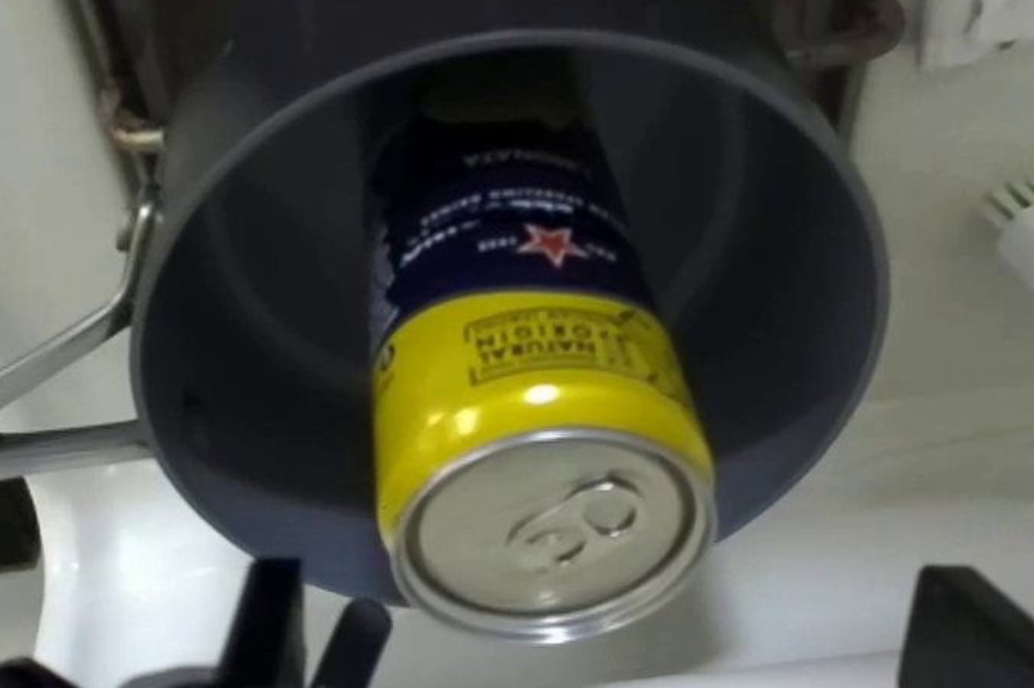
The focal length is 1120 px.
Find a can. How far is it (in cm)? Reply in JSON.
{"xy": [539, 360], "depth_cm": 17.0}
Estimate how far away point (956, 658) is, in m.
0.145
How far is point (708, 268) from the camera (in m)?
0.311
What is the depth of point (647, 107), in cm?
29.6
